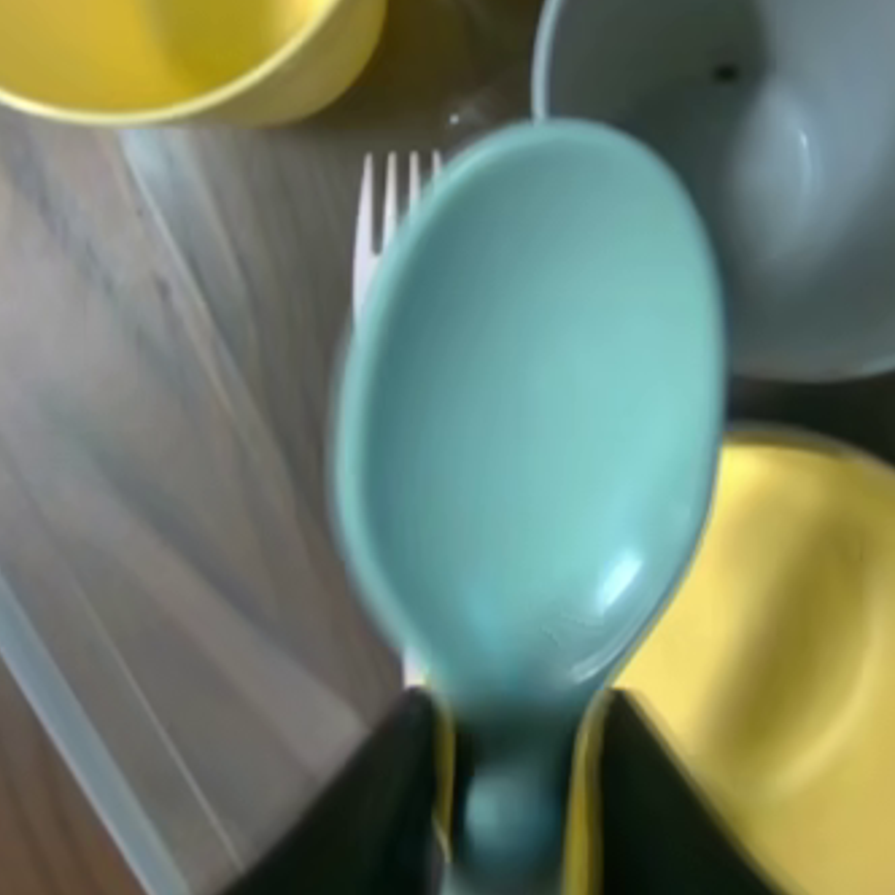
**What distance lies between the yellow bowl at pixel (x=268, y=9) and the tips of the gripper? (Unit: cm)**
17.5

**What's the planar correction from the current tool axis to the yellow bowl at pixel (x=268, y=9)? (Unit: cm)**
left 5.6; up 7.8

